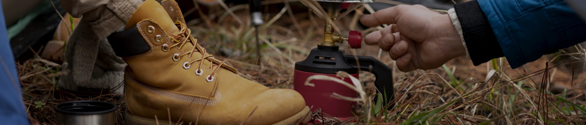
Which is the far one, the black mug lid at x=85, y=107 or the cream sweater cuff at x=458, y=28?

The cream sweater cuff.

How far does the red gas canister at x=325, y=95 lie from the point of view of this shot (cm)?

Roughly 94.0 cm.

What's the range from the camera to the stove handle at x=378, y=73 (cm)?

Roughly 95.9 cm.

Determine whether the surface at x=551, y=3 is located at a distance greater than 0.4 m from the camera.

Yep.

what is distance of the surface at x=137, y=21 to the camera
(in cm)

Roughly 81.5 cm.

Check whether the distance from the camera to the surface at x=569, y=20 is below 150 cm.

Yep.

